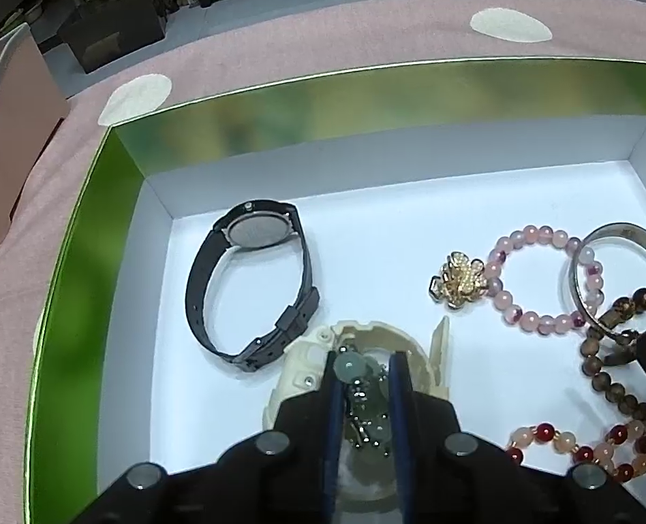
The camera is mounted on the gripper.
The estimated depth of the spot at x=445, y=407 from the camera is nine centimetres.
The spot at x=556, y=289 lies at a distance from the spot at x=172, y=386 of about eighteen centimetres.
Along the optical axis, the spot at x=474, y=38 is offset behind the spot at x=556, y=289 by twelve centimetres.
